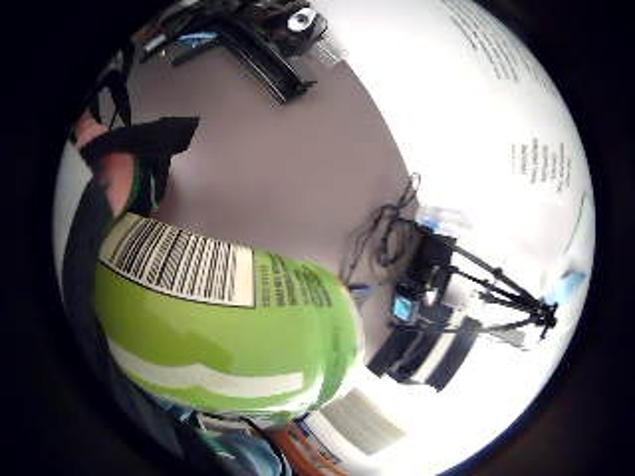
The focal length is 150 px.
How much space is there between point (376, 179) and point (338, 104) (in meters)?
0.204

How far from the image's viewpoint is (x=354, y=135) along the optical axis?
0.304 m

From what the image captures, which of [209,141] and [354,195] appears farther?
[354,195]

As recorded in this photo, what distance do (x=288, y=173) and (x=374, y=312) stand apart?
49.2cm

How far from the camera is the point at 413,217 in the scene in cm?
49.3

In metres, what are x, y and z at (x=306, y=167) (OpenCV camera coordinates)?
(-0.028, -0.111, 0.257)

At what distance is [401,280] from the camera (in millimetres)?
500

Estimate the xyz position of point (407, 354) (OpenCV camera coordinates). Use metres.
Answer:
(0.458, 0.671, 0.572)

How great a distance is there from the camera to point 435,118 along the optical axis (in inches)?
9.85

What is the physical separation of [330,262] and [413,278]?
39.9cm

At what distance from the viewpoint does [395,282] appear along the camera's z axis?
500 millimetres

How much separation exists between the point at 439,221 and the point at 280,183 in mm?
511

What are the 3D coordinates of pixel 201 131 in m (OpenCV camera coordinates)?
(-0.183, -0.148, 0.158)

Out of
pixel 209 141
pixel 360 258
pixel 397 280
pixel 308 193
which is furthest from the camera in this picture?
pixel 397 280

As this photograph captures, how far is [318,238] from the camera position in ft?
0.968

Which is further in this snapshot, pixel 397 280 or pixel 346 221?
pixel 397 280

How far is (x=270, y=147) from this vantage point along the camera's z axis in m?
0.219

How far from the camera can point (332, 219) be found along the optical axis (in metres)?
0.305

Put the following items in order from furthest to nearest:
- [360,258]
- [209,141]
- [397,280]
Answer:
[397,280]
[360,258]
[209,141]

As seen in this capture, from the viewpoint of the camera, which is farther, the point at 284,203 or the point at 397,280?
the point at 397,280

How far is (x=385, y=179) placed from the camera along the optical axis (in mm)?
380

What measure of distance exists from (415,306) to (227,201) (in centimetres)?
60.4

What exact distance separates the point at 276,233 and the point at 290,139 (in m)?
0.164
